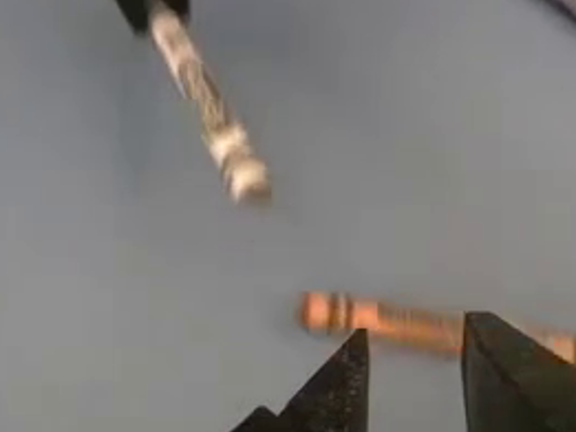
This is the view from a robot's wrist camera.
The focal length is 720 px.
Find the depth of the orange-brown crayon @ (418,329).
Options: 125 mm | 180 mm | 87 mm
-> 180 mm
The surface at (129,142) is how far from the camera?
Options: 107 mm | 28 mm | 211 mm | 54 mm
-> 211 mm
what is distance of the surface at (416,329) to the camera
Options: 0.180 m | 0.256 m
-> 0.180 m
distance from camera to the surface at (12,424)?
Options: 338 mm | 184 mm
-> 184 mm
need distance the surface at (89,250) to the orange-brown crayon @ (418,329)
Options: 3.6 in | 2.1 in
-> 3.6 in
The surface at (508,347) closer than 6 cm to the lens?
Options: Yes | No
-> No
